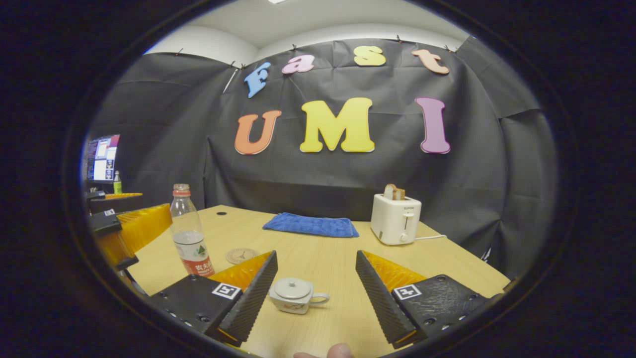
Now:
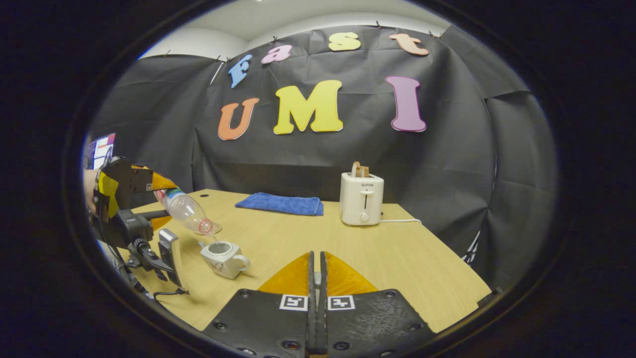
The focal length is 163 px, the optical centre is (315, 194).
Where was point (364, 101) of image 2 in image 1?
[394, 122]
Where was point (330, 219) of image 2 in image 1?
[366, 239]
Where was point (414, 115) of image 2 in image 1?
[440, 137]
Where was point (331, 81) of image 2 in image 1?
[361, 99]
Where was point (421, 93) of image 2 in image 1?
[445, 114]
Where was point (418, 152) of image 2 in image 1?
[442, 172]
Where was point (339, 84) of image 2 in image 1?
[370, 102]
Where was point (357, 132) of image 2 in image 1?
[388, 153]
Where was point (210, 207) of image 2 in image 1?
[234, 228]
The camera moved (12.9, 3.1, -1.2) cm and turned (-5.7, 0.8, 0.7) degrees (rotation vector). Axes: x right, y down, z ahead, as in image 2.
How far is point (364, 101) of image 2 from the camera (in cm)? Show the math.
Match in image 1: (394, 122)
Lens distortion: too large to triangulate
Depth ≈ 60.3 cm
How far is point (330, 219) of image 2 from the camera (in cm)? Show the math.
Match in image 1: (366, 239)
Lens distortion: too large to triangulate
Depth ≈ 56.8 cm
